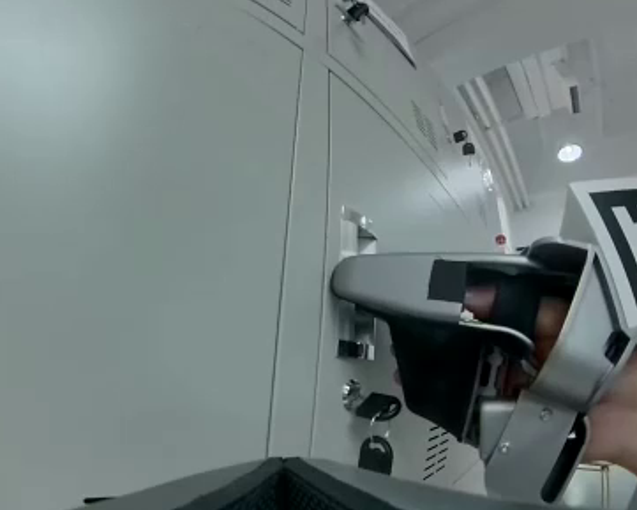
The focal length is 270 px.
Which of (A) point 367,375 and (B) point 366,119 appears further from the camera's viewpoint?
(B) point 366,119

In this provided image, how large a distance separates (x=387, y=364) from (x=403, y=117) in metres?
0.31

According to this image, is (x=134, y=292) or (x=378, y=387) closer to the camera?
(x=134, y=292)

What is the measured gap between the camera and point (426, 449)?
217mm

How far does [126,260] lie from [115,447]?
72 millimetres

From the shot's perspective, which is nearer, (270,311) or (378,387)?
(270,311)

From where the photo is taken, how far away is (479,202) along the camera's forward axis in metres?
0.60

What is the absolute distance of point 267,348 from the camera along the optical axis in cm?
12.1

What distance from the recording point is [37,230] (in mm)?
67

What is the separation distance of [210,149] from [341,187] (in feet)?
0.32

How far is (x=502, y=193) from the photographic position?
5.85 meters

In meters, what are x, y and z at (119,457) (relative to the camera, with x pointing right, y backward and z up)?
(-0.072, -0.061, -0.070)

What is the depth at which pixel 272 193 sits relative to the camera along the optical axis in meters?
0.15

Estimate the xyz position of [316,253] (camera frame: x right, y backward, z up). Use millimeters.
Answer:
(-1, -162, 1)

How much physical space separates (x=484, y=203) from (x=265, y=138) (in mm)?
675

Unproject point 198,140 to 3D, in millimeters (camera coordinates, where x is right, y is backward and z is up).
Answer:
(-56, -125, 59)

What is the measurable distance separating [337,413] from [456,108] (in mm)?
865

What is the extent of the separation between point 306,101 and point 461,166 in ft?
1.49

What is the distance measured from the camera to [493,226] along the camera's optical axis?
713 mm

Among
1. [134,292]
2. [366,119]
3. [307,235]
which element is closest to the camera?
[134,292]

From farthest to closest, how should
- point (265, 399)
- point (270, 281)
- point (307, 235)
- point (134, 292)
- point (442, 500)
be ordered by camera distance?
point (307, 235), point (270, 281), point (265, 399), point (134, 292), point (442, 500)

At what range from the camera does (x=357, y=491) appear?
63 mm

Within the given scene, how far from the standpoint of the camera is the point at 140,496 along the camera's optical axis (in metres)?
0.05
